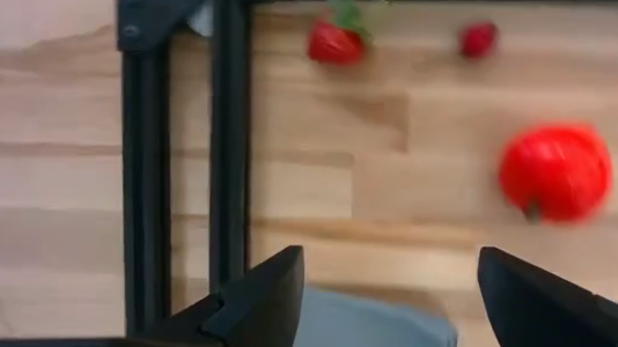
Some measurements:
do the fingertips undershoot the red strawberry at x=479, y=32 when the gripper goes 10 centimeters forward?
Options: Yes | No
Yes
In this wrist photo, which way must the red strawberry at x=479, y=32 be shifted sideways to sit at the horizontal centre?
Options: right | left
left
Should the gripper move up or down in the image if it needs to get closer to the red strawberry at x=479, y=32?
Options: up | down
up
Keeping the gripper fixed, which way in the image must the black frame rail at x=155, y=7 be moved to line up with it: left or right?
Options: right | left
right
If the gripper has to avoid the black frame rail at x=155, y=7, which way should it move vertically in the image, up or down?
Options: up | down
down
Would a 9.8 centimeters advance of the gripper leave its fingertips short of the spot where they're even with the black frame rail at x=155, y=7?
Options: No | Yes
Yes
